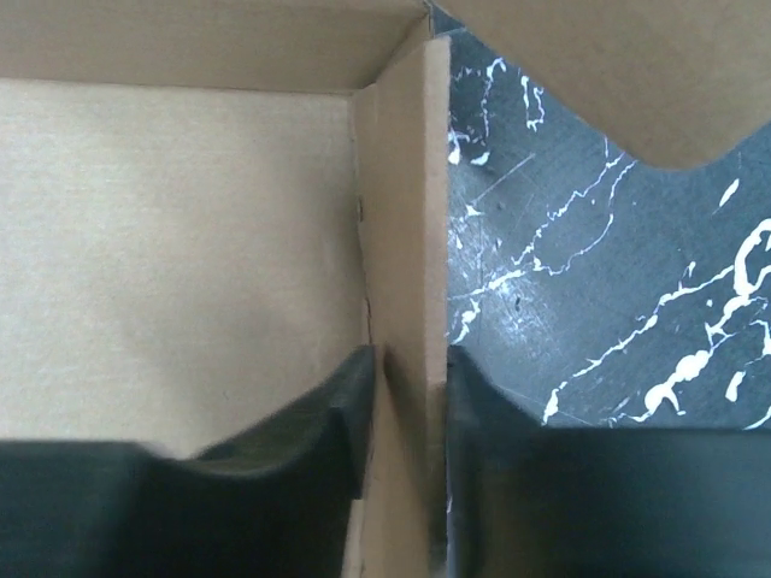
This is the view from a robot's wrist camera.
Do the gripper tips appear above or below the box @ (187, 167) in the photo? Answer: Below.
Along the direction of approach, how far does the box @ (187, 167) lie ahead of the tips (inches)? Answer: 1.6 inches.
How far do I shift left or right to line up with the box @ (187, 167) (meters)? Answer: Left: 0.062 meters.
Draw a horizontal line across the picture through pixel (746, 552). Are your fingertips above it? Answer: Yes.
